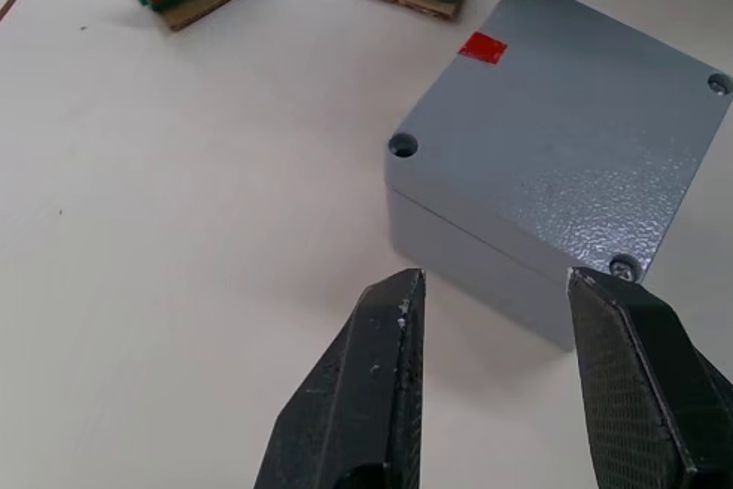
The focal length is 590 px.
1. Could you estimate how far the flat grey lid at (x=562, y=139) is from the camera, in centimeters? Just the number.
15.5
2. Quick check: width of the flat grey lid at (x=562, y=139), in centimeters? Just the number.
7.1
